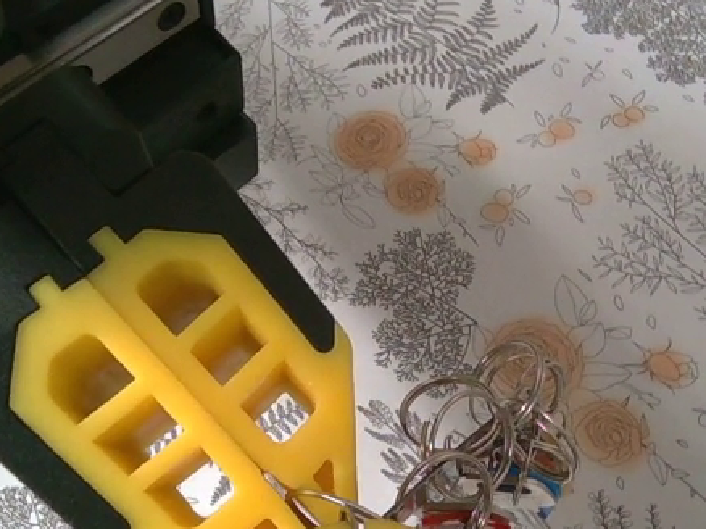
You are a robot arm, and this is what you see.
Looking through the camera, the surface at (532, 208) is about 30.7 centimeters away.
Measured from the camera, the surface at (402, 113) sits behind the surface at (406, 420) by 9.1 centimeters.
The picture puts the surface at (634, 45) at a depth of 34.9 centimeters.
